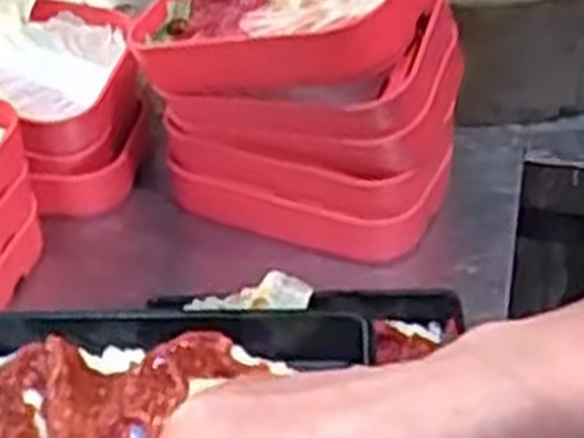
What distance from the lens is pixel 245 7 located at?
719 millimetres

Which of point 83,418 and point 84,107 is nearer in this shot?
point 83,418

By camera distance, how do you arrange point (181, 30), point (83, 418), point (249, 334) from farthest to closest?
point (181, 30), point (249, 334), point (83, 418)

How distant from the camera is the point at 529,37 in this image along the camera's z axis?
812mm

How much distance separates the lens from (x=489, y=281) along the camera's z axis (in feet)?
2.351

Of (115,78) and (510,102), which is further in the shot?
(510,102)

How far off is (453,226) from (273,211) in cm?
11.8

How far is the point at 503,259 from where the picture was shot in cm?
72.5

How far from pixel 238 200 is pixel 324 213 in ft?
0.185

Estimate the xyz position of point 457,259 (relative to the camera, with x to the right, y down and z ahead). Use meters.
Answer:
(0.105, 0.026, 0.720)

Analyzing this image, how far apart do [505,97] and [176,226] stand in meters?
0.265

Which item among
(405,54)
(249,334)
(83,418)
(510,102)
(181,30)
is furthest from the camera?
(510,102)

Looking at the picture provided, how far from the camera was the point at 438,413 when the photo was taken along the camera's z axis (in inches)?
9.46

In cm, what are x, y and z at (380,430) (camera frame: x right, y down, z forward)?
(1.8, 4.4, 23.5)

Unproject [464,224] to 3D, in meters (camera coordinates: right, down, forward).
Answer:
(0.112, 0.003, 0.741)

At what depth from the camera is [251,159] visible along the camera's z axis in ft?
2.319

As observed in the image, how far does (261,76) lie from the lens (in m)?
0.652

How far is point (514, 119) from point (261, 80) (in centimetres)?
27.5

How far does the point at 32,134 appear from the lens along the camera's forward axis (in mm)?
724

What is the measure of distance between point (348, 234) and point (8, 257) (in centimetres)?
21.7

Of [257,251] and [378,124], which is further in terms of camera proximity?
[257,251]

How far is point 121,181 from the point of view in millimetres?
779

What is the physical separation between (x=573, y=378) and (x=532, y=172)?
1.960 feet
